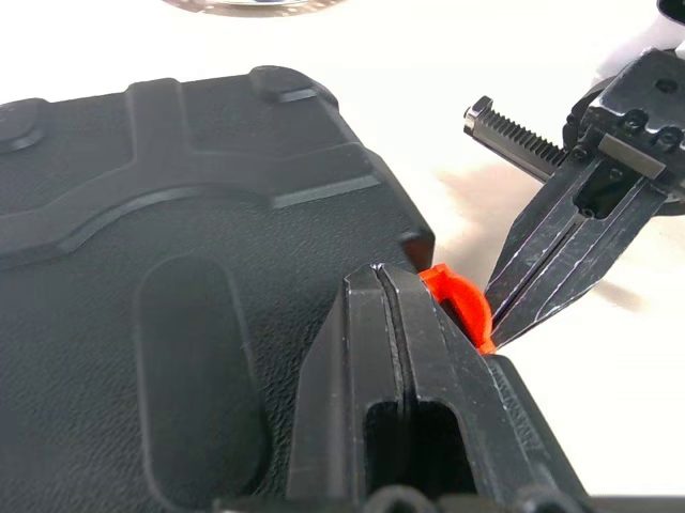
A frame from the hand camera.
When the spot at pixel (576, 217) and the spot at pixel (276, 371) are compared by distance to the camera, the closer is the spot at pixel (276, 371).
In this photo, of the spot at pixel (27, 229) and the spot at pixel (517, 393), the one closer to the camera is the spot at pixel (517, 393).
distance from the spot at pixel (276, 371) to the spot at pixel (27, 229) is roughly 90 mm
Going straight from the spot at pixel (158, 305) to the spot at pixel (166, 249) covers 18 mm.
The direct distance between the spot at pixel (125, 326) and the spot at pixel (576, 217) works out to 127 mm.
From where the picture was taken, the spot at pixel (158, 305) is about 105 mm away.
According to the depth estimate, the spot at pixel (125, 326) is 102 mm from the camera.
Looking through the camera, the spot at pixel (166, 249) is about 117 mm away.
